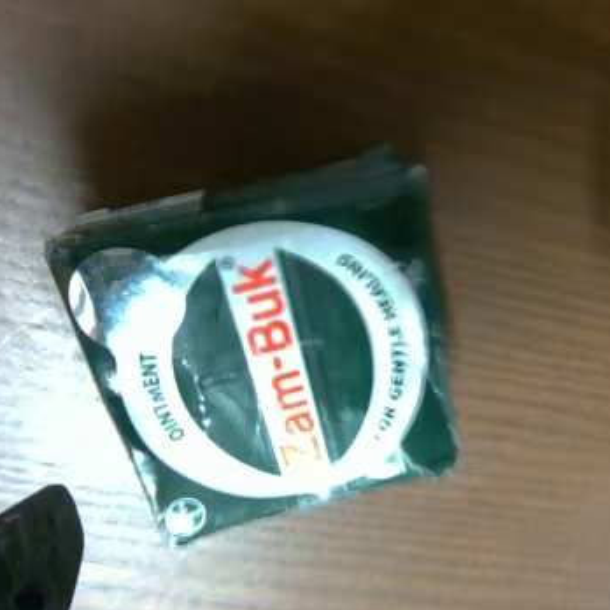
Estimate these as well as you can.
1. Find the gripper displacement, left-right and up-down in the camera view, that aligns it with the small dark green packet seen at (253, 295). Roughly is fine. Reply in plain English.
Move the gripper 2 cm left and 4 cm up.
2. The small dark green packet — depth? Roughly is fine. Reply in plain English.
Roughly 9 cm from the viewpoint.
